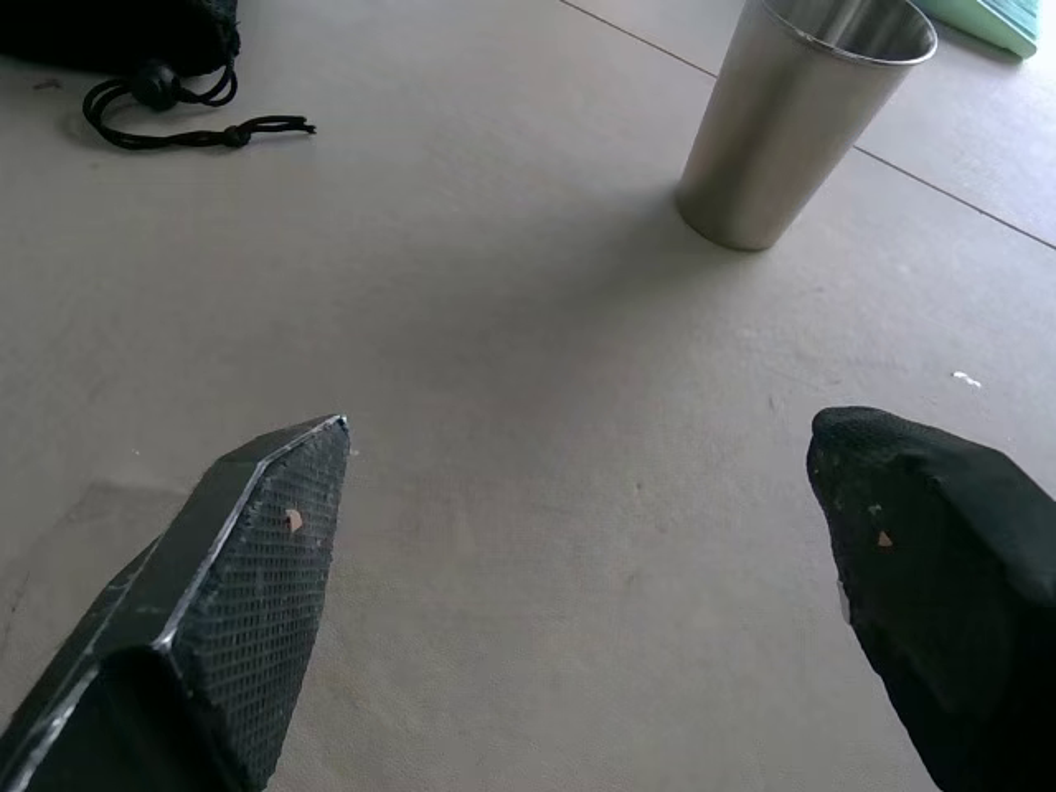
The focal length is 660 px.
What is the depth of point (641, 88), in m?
0.327
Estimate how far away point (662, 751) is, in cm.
15.6
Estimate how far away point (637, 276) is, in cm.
25.1
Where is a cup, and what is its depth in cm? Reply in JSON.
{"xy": [797, 114], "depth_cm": 23.0}
